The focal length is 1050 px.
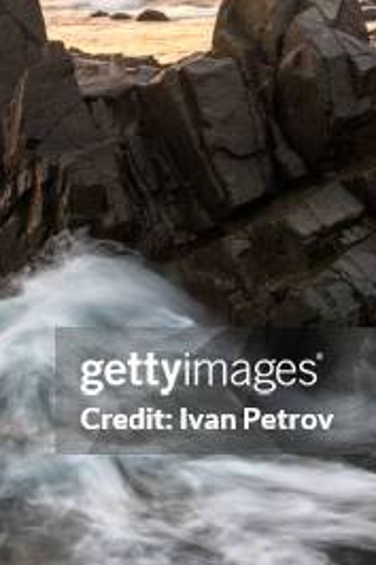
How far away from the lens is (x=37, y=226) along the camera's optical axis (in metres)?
15.8

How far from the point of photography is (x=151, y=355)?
14.1 meters

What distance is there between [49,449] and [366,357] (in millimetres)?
3988

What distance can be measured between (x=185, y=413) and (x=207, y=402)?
0.32 m

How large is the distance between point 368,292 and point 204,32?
36903 mm

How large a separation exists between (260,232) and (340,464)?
360 centimetres

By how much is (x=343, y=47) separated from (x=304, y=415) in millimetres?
5773

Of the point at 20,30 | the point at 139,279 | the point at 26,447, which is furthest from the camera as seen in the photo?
the point at 20,30

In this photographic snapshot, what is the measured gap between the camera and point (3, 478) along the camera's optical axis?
1145cm

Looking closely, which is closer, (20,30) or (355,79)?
(355,79)

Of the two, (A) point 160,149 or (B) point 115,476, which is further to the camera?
(A) point 160,149

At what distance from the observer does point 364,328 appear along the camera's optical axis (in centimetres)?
1322

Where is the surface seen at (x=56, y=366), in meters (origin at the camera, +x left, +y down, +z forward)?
(1.75, 1.10, 14.08)

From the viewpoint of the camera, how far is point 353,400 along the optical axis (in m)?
13.0

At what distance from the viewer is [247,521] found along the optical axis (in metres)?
10.8

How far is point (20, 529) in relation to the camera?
1045 centimetres

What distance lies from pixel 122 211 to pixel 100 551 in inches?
245

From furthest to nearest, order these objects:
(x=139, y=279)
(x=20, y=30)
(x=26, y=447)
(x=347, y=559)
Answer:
(x=20, y=30) > (x=139, y=279) > (x=26, y=447) > (x=347, y=559)

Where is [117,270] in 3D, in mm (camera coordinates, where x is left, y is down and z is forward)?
(1001, -174, 15062)

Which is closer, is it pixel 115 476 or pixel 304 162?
pixel 115 476

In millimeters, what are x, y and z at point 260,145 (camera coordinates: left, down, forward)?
(-1046, -1984, 15166)

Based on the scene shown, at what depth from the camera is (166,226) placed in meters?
15.2

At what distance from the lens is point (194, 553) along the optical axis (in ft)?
33.8
